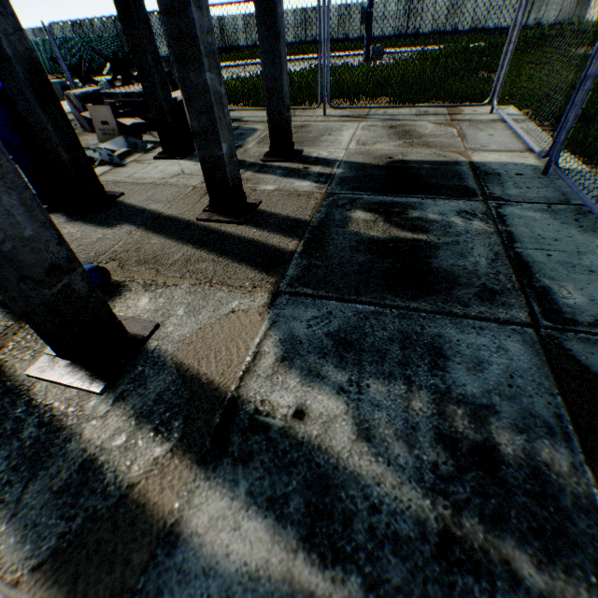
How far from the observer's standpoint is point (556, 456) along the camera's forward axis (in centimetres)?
146

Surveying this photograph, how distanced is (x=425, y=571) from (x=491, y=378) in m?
1.07

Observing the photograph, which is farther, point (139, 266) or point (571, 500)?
point (139, 266)

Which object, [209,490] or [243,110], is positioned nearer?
[209,490]

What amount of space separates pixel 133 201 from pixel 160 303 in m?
2.45

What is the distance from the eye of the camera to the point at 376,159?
484 cm

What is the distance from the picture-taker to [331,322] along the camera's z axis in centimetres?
221

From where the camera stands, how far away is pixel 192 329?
225cm

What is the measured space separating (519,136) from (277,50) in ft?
13.1

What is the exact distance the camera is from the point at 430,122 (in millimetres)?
6352

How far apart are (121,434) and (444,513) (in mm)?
1681

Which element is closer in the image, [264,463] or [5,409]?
[264,463]

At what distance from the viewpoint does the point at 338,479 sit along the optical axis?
1.44 m

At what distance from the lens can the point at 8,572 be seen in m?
1.26

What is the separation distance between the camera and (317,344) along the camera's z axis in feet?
6.79

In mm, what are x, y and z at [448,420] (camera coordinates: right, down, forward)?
(815, 658, 1625)

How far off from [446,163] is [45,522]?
5.57 meters

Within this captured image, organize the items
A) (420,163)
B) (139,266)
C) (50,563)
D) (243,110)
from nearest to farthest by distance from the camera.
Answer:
(50,563) → (139,266) → (420,163) → (243,110)

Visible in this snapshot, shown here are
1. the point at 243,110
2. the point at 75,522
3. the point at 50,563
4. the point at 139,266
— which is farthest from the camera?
the point at 243,110

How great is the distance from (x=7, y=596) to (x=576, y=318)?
342cm

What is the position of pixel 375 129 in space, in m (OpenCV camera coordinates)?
(1.59, -3.53, 6.23)

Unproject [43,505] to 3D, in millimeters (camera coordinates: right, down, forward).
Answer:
(-1228, 994, 1437)

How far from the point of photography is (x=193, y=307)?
243cm
